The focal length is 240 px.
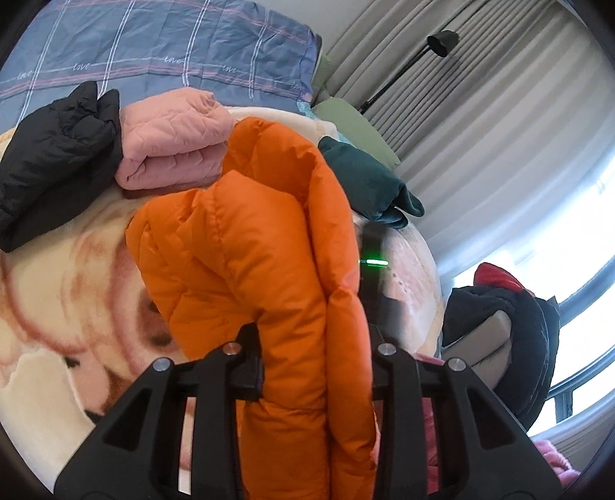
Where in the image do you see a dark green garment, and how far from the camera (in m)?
(364, 180), 0.510 m

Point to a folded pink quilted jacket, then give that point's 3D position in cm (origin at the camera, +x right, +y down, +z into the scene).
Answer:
[173,142], at (-19.3, -14.1, 27.5)

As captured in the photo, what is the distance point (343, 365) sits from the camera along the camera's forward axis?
0.068m

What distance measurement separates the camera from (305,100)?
3.436 ft

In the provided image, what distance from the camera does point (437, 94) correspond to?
87.7 centimetres

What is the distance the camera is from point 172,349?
0.190m

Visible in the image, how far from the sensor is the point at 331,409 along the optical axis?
6.6 centimetres

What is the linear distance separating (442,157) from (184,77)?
1236 millimetres

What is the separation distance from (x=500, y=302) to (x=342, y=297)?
797 millimetres

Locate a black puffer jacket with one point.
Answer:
(54, 154)

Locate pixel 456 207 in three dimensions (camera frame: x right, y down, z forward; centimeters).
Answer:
(76.8, -16.9, 101.2)

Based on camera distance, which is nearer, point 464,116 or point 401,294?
point 401,294

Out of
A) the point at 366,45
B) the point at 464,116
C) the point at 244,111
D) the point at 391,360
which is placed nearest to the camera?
the point at 391,360

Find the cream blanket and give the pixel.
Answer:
(58, 308)

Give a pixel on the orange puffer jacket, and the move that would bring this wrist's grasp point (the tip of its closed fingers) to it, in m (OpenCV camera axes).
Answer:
(245, 246), offset (-0.022, -0.033, -0.049)

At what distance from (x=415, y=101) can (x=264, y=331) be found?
1.316m

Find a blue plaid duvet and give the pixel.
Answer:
[153, 46]

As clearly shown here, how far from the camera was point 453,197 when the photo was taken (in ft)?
3.342

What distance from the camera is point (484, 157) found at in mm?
862

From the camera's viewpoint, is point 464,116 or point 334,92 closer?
point 464,116

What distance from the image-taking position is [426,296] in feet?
1.748

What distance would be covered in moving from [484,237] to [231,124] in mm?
1164

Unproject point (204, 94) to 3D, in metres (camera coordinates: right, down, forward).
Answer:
(-0.175, -0.249, 0.313)
